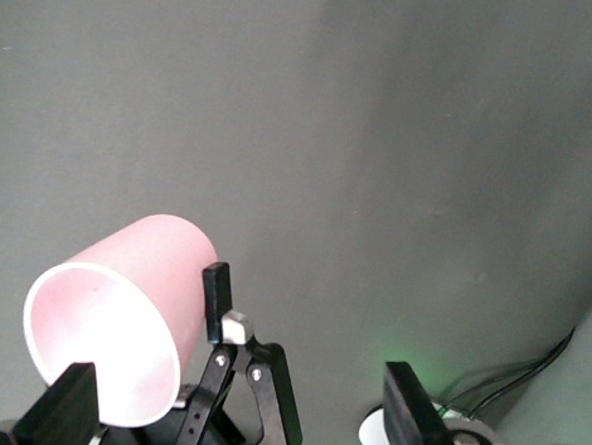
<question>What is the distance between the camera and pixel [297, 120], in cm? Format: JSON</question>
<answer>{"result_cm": 62.1}</answer>
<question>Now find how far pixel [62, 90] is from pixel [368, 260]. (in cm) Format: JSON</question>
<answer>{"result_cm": 47.6}</answer>
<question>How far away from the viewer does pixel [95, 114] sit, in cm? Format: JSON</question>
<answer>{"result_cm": 59.0}</answer>
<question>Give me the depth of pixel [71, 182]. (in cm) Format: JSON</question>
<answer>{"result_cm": 62.7}</answer>
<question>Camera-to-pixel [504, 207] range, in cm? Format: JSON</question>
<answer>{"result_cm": 71.0}</answer>
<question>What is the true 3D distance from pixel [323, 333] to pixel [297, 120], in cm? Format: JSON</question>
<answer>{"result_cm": 35.3}</answer>
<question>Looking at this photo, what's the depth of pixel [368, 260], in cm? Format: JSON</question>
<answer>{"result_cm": 73.2}</answer>
